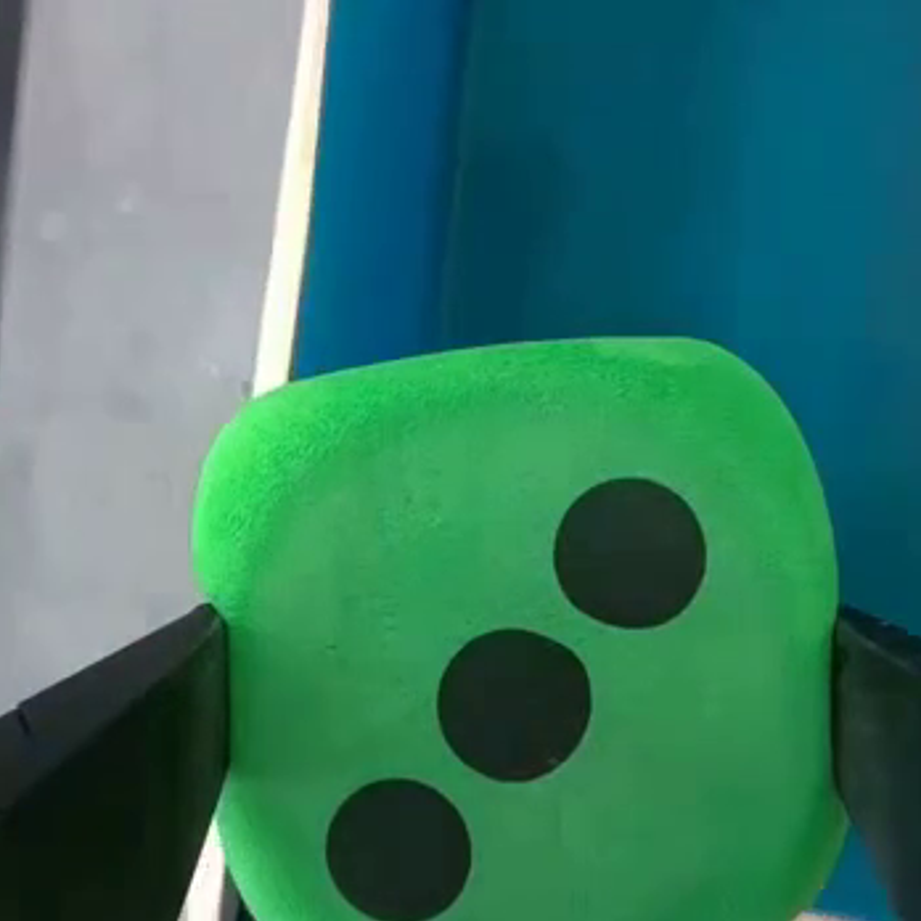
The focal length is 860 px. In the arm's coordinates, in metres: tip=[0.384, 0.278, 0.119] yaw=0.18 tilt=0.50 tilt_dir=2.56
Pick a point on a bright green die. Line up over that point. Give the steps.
Bright green die: at (517, 681)
Where the gripper would land: (528, 633)
Gap right in the image ≈ 0.001 m
Gap up in the image ≈ -0.003 m
Image right, in the arm's axes = (cos(yaw), sin(yaw)) = (cos(0.18), sin(0.18)) = (0.984, 0.179)
Image up, in the arm's axes = (-sin(yaw), cos(yaw)) = (-0.179, 0.984)
Move = gap right × image right + gap up × image up = 0.001 × (0.984, 0.179) + (-0.003) × (-0.179, 0.984) = (0.002, -0.003) m
Target = tip + move = (0.384, 0.278) + (0.002, -0.003) = (0.386, 0.275) m
Length of the move = √(0.002² + (-0.003)²) = 0.004 m
Already lined up (within 0.02 m)? 0.004 < 0.02, so yes
